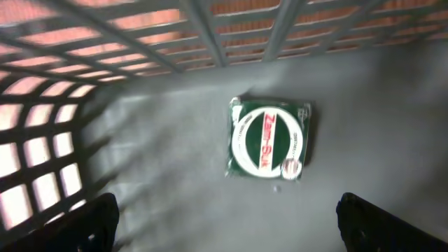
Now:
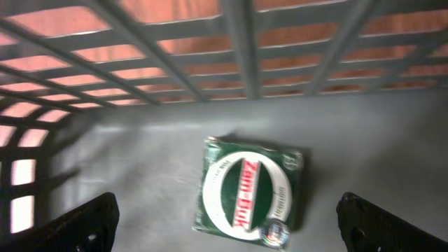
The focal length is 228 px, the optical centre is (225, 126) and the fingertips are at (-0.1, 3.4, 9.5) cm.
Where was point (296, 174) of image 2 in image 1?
[305, 121]
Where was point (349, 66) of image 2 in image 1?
[356, 31]
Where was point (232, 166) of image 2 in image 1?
[253, 120]
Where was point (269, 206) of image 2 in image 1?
[287, 149]
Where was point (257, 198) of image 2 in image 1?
[276, 144]
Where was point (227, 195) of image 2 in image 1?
[251, 144]
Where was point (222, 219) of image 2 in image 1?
[249, 163]
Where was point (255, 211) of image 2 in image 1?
[274, 154]
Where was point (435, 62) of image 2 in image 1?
[421, 25]
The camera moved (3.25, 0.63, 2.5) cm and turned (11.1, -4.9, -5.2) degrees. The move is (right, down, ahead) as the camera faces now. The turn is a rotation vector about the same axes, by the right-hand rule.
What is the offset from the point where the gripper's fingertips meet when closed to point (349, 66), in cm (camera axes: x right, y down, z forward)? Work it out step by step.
Same point in image 1: (356, 31)
Lens distortion: small
Without the rotation = (356, 31) rotated by (-11.1, 4.9, 5.2) degrees = (381, 89)
Shift in x = 381 − 349 = 32 px
Pixels from centre = 381 − 225 = 156 px
Depth = (focal length × move right − pixels from centre × move ahead) / shift = (228 × 3.25 − 156 × 2.5) / 32 = (741 − 390) / 32 = 351 / 32 = 11.0 cm
Right of the camera = (x − centre x) × depth / focal length = (349 − 225) × 11.0 / 228 = 6.0 cm
Down from the camera = (y − centre y) × depth / focal length = (66 − 126) × 11.0 / 228 = -2.9 cm
Offset = (right, down, depth) − fingertips = (6.0, -2.9, 11.0) − (-0.1, 3.4, 9.5) = (6.1, -6.3, 1.5) cm
Is that point where the fingertips would close? no
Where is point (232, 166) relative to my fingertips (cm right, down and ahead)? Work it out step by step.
Same point in image 1: (253, 120)
Lens distortion: small
Without the rotation = (253, 120) rotated by (-11.1, 4.9, 5.2) degrees = (272, 168)
Shift in x = 272 − 232 = 40 px
Pixels from centre = 272 − 225 = 47 px
Depth = (focal length × move right − pixels from centre × move ahead) / shift = (228 × 3.25 − 47 × 2.5) / 40 = (741 − 117.5) / 40 = 623.5 / 40 = 15.6 cm
Right of the camera = (x − centre x) × depth / focal length = (232 − 225) × 15.6 / 228 = 0.5 cm
Down from the camera = (y − centre y) × depth / focal length = (166 − 126) × 15.6 / 228 = 2.7 cm
Offset = (right, down, depth) − fingertips = (0.5, 2.7, 15.6) − (-0.1, 3.4, 9.5) = (0.6, -0.7, 6.1) cm
Is that point where the fingertips would close? no
